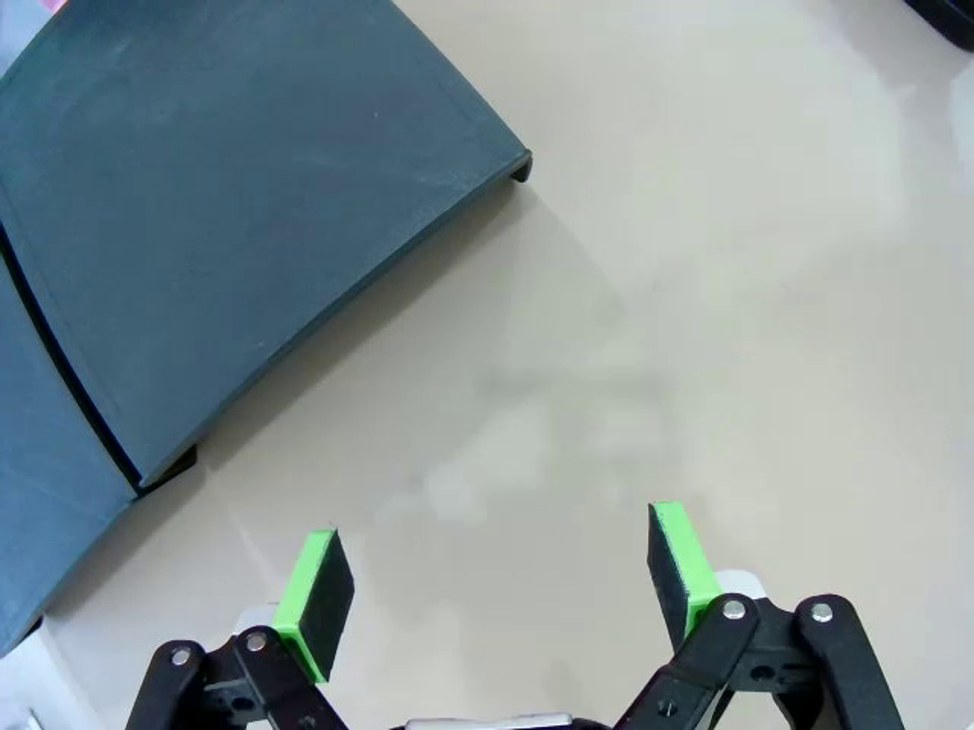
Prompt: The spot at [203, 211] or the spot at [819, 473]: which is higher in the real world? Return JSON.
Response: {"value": "spot at [203, 211]"}

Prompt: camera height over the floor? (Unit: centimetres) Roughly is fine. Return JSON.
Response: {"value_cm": 24}

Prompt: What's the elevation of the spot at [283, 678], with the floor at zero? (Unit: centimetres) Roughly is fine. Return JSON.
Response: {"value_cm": 16}

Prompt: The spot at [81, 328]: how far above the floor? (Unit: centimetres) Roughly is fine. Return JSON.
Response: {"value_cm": 8}

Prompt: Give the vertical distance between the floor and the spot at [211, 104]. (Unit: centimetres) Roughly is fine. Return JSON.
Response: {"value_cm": 9}

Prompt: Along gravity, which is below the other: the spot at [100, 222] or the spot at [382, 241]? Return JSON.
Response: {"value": "spot at [382, 241]"}

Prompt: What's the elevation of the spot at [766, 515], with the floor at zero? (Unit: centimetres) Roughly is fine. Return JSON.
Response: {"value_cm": 0}

